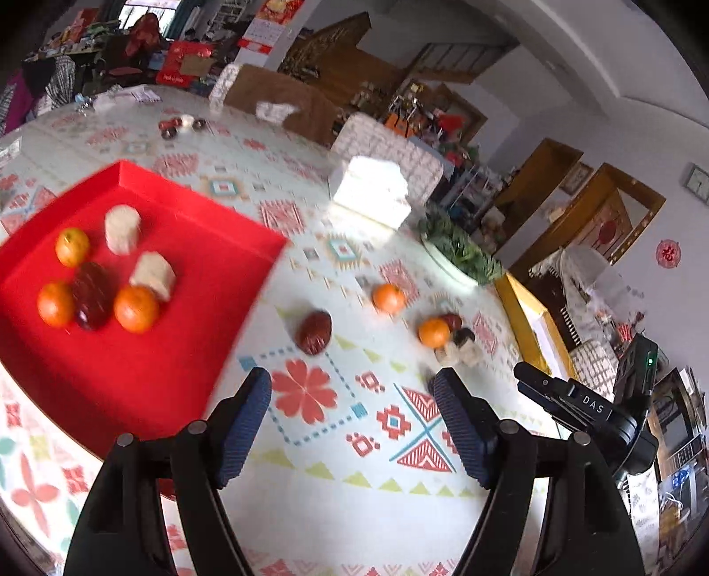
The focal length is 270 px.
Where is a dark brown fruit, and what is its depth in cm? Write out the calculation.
Location: (313, 335)
Endpoints: (300, 324), (329, 339)
Span in the image = sqrt((329 - 300)**2 + (339 - 324)**2) = 33 px
Physical span ~ 2.7 cm
Distance from the camera = focal length * physical span / span in the image = 270 * 2.7 / 33 = 22.1 cm
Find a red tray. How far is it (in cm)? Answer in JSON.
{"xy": [225, 265], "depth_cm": 23.4}
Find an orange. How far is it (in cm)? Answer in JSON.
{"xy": [136, 309], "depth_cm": 13.6}
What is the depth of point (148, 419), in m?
0.120
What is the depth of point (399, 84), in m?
2.471
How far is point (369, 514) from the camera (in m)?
0.153
